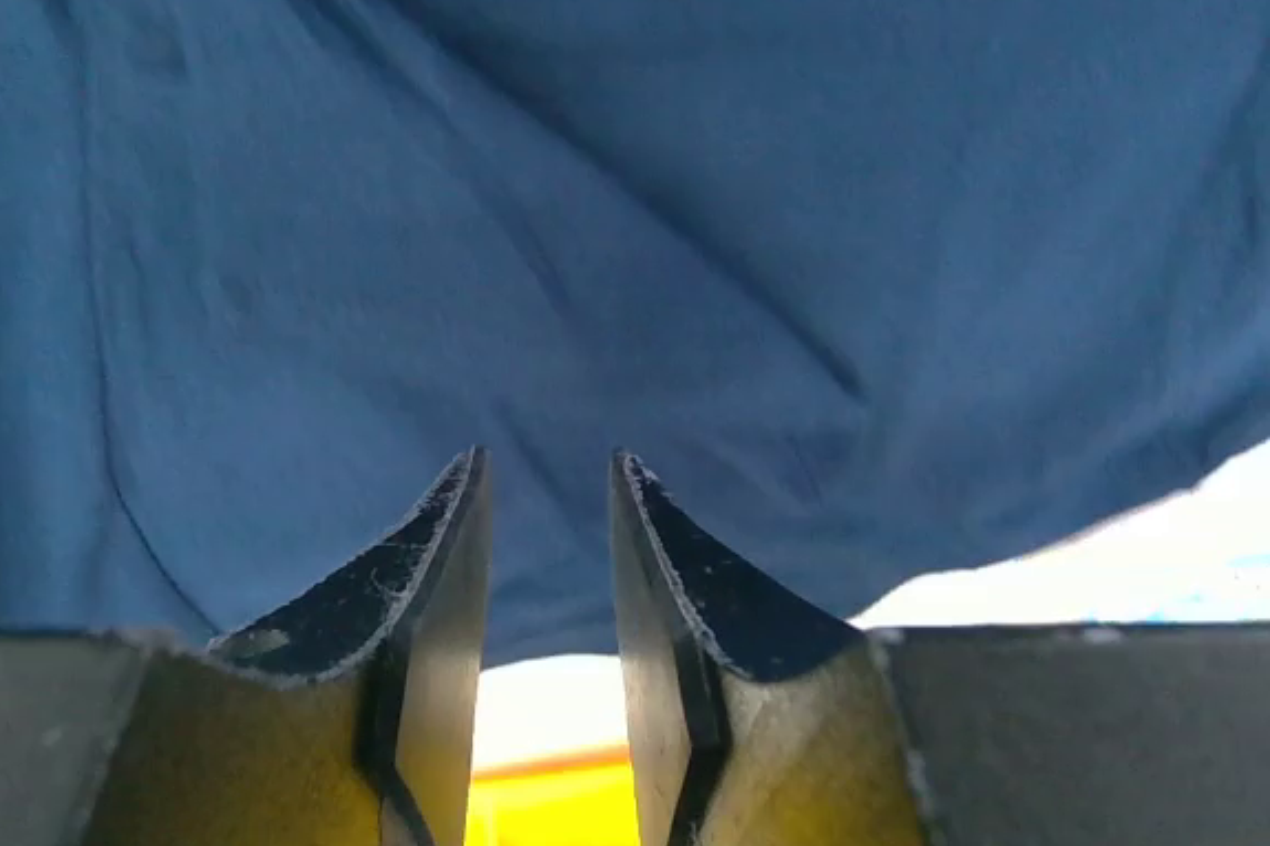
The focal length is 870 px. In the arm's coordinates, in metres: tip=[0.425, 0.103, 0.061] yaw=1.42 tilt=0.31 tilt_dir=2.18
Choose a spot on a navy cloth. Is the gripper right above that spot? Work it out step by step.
Navy cloth: at (811, 166)
Where the gripper would land: (497, 319)
Offset right in the image ≈ 0.067 m
Offset up in the image ≈ 0.029 m
Image right, in the arm's axes = (cos(yaw), sin(yaw)) = (cos(1.42), sin(1.42)) = (0.150, 0.989)
Image up, in the arm's axes = (-sin(yaw), cos(yaw)) = (-0.989, 0.150)
Move = offset right * image right + offset up * image up = 0.067 * (0.150, 0.989) + 0.029 * (-0.989, 0.150) = (-0.019, 0.071) m
New position = tip + move = (0.425, 0.103) + (-0.019, 0.071) = (0.406, 0.174) m
Distance to move = sqrt((-0.019)^2 + 0.071^2) = 0.073 m
Lined up (within 0.02 m)? 0.073 >= 0.02, so no
